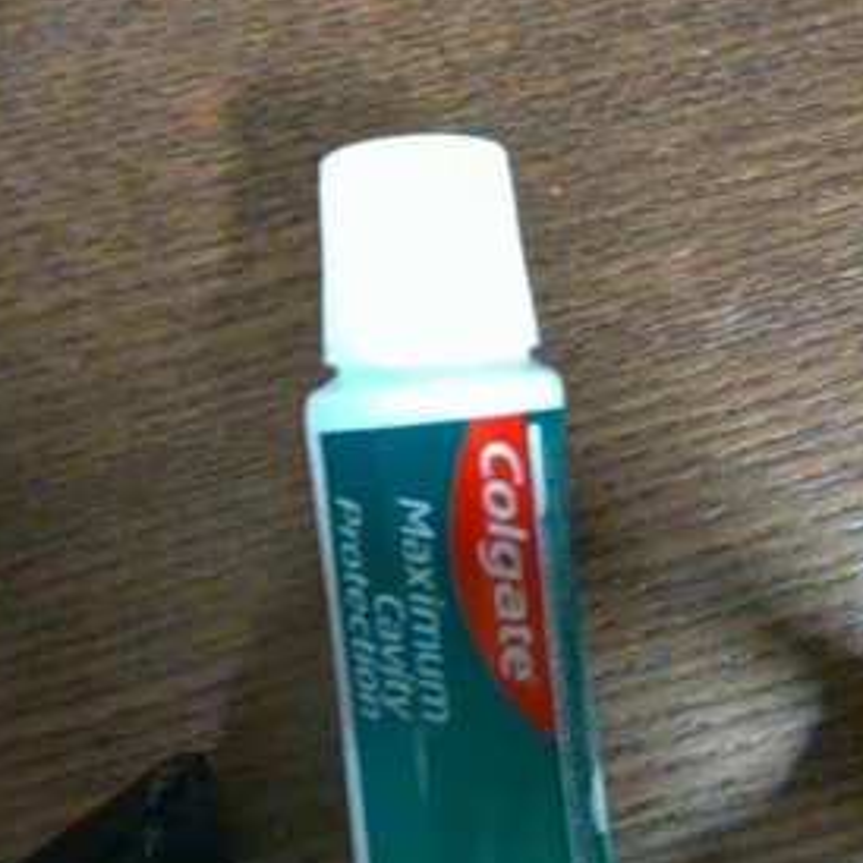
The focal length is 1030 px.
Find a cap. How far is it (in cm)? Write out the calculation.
Location: (426, 272)
Edge pixels: (424, 136), (431, 362)
Apparent size = sqrt((431 - 424)^2 + (362 - 136)^2) = 226 px
Physical size ≈ 1.9 cm
Distance = focal length * physical size / apparent size = 1030 * 1.9 / 226 = 8.7 cm
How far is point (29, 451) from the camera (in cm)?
9.9
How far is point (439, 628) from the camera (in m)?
0.08
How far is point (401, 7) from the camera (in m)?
0.10
